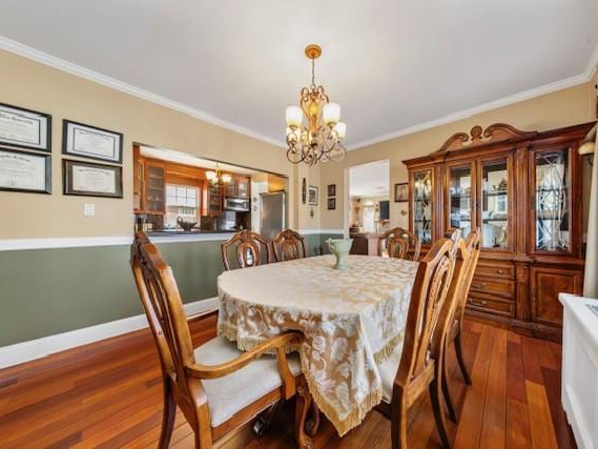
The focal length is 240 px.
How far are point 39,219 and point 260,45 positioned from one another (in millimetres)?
2249

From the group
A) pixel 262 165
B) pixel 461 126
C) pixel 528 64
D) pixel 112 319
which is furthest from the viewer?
pixel 262 165

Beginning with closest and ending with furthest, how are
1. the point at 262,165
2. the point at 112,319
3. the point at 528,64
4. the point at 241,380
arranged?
the point at 241,380 < the point at 528,64 < the point at 112,319 < the point at 262,165

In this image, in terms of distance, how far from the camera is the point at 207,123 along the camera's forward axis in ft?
10.1

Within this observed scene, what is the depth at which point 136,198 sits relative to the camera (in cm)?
349

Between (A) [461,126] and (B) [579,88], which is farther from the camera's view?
(A) [461,126]

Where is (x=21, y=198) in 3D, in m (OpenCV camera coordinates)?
(-2.15, -0.21, 2.04)

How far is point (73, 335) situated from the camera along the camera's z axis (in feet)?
7.29

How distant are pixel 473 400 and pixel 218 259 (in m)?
2.86

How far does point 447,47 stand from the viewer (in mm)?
1781

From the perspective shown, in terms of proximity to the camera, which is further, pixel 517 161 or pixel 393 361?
pixel 517 161

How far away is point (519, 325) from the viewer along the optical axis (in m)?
2.16

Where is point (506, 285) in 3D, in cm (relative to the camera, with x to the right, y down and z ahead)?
(205, 60, 227)

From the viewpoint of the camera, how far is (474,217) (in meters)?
2.48

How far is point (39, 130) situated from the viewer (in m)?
2.09

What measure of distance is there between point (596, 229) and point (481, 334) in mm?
1229

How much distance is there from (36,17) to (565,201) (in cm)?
430

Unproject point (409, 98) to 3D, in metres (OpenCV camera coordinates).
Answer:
(1.20, -1.36, 2.55)

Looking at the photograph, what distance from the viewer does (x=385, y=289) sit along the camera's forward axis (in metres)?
1.21

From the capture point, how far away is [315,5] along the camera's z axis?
4.85 feet

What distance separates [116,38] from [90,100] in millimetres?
753

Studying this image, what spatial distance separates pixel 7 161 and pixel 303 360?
2623 millimetres

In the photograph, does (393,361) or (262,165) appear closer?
(393,361)
